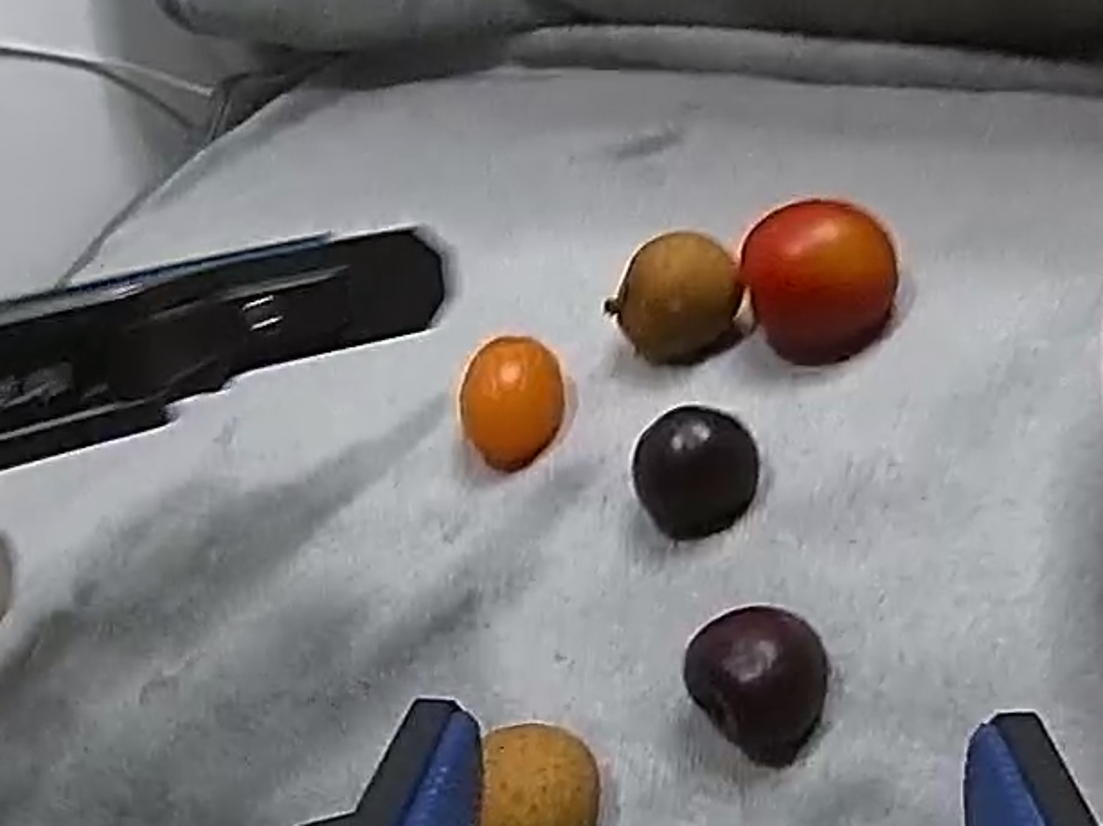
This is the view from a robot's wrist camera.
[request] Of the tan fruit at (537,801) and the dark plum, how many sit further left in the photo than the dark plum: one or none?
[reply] One
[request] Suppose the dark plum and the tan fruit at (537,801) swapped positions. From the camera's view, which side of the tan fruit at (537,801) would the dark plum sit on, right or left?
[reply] Left
